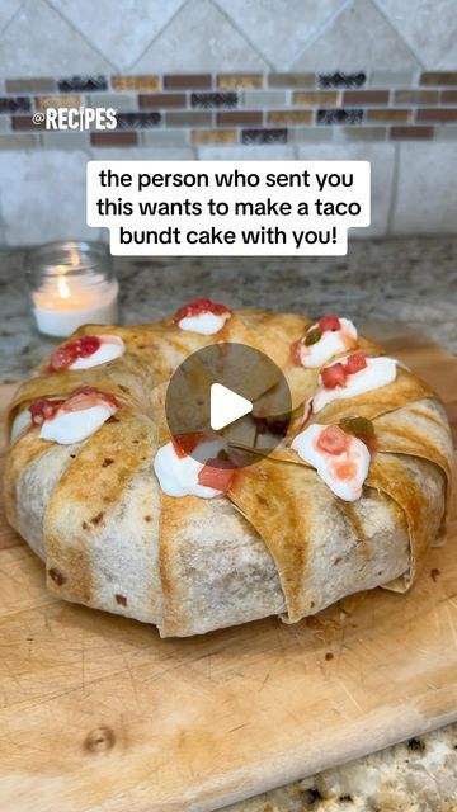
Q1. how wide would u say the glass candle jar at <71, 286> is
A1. 2.8 inches.

